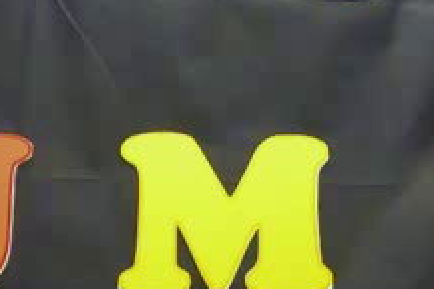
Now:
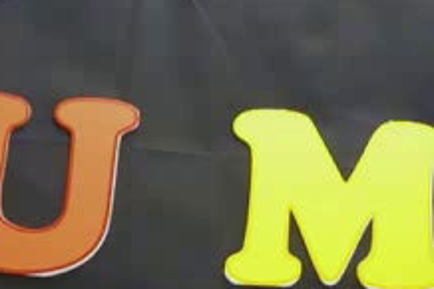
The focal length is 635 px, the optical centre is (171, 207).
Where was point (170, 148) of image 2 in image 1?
[62, 175]
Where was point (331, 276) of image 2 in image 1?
[219, 286]
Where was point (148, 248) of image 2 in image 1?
[47, 268]
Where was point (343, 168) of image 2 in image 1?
[227, 183]
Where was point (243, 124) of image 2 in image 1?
[130, 148]
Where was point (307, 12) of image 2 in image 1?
[190, 35]
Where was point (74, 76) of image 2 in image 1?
out of view
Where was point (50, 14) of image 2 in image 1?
out of view
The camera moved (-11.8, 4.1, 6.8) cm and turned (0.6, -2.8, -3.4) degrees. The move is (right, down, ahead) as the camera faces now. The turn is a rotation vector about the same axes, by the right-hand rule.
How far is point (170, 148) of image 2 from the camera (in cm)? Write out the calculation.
In image 1: (62, 175)
Lens distortion: too large to triangulate
Estimated depth ≈ 91.0 cm
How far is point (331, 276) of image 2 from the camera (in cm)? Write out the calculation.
In image 1: (219, 286)
Lens distortion: too large to triangulate
Estimated depth ≈ 90.0 cm
